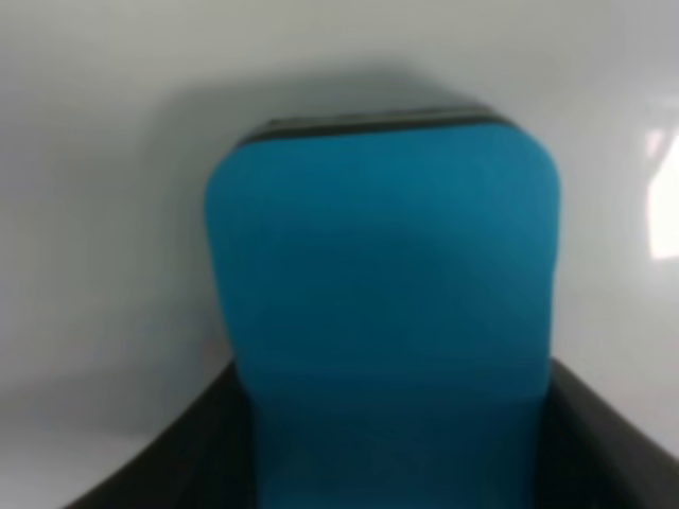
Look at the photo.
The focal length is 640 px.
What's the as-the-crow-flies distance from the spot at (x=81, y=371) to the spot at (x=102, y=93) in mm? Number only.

53

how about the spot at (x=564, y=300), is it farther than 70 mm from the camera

yes

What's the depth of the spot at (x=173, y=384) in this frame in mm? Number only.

128

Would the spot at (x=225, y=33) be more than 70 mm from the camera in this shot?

yes

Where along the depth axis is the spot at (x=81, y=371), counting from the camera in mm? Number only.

125

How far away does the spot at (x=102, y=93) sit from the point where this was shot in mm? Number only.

110

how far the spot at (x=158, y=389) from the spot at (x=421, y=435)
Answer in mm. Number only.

55

